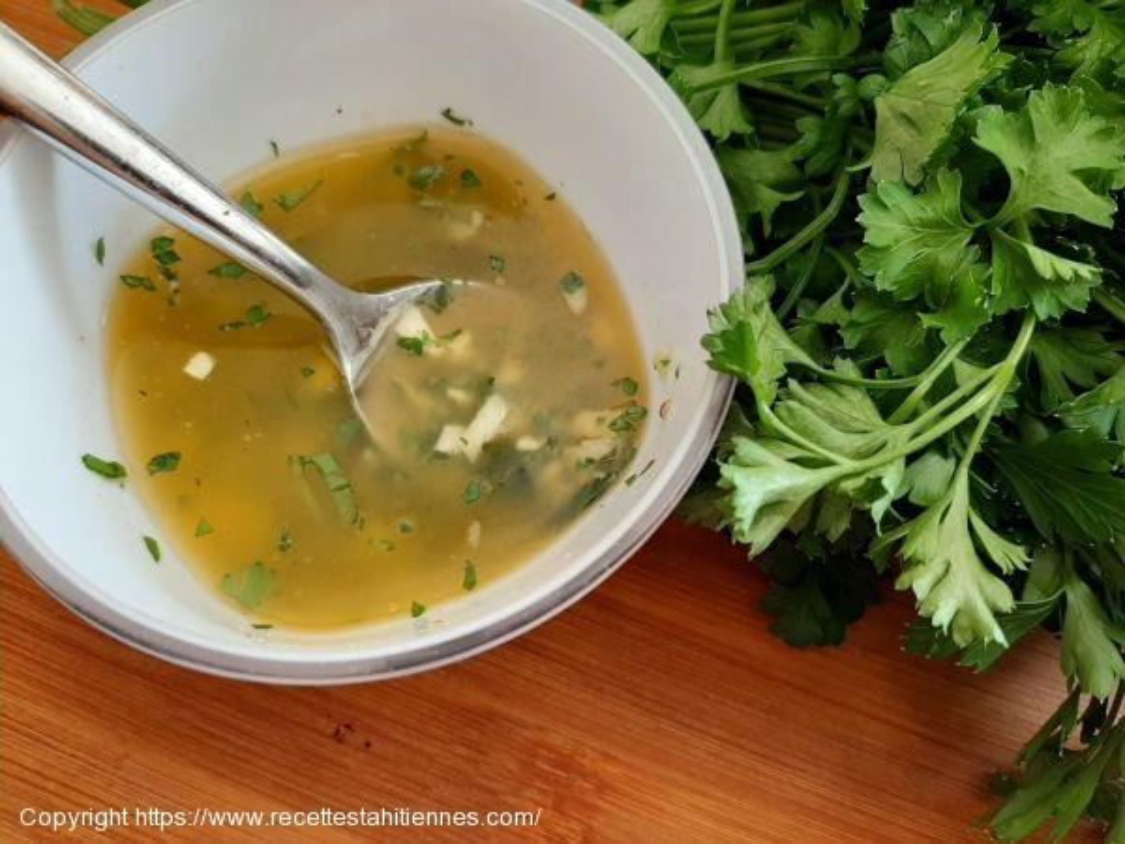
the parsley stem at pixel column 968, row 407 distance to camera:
11.4 inches
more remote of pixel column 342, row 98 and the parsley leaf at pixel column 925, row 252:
pixel column 342, row 98
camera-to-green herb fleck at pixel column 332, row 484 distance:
13.0 inches
